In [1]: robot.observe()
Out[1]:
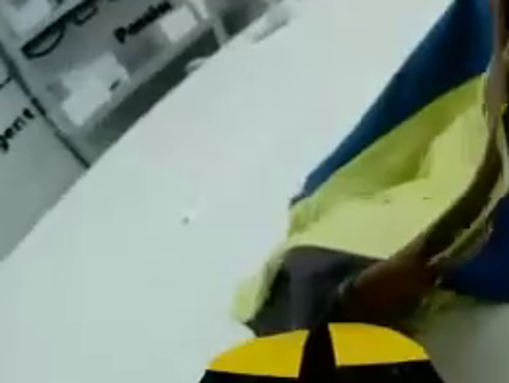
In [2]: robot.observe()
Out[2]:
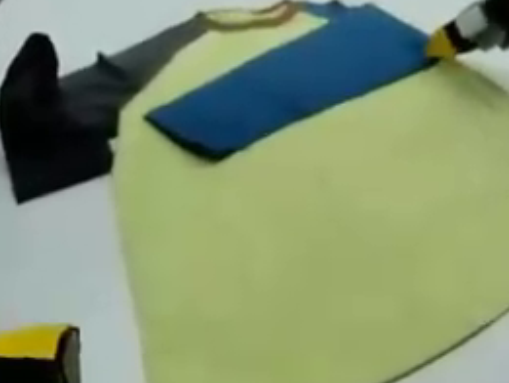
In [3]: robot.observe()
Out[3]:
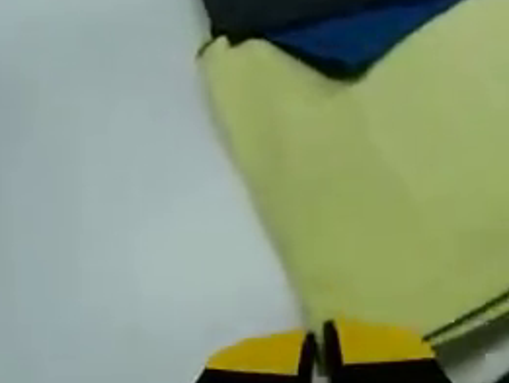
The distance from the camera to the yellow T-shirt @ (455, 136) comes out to 0.21 m.
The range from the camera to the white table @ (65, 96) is 0.25 m.
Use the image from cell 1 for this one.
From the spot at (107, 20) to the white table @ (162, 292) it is 2.57 m.
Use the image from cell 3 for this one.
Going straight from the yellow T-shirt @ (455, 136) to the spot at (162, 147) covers 0.16 m.
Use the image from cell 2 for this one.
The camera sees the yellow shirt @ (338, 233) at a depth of 0.25 m.
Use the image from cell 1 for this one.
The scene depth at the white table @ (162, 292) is 0.44 m.
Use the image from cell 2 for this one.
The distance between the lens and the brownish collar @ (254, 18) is 0.46 m.
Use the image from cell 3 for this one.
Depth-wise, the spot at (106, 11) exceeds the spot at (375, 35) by 0.04 m.
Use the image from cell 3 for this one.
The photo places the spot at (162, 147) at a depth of 0.23 m.
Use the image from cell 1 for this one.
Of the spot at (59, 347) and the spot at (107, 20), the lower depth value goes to the spot at (59, 347).
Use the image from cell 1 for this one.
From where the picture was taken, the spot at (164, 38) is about 2.33 m away.
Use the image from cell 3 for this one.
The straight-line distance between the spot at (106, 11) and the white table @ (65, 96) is 0.08 m.
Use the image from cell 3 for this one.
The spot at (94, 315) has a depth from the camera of 0.20 m.
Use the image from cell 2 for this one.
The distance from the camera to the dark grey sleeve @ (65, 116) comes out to 0.31 m.
